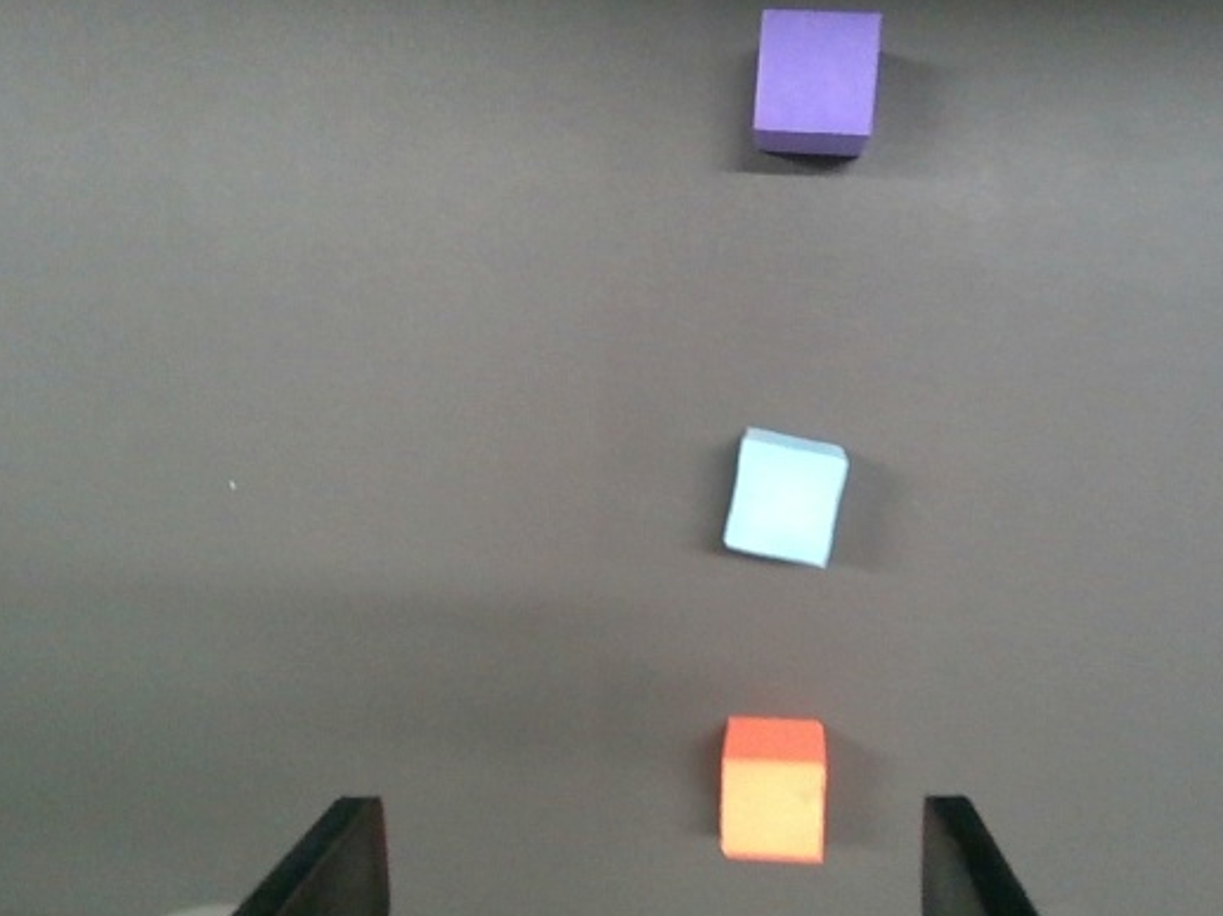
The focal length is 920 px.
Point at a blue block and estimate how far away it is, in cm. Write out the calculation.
Position in the image: (788, 488)
Endpoints: (773, 556), (798, 438)
Apparent span = √((798 − 773)² + (556 − 438)²) = 121 px
True span ≈ 7.1 cm
Distance from the camera = focal length × true span / apparent span = 920 × 7.1 / 121 = 54.0 cm
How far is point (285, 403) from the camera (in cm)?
59.3
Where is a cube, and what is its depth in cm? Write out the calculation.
Position in the image: (819, 57)
Endpoints: (758, 78), (876, 85)
Apparent span = √((876 − 758)² + (85 − 78)²) = 118 px
True span ≈ 6.1 cm
Distance from the camera = focal length × true span / apparent span = 920 × 6.1 / 118 = 47.6 cm
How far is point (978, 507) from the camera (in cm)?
56.3
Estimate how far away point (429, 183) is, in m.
0.56
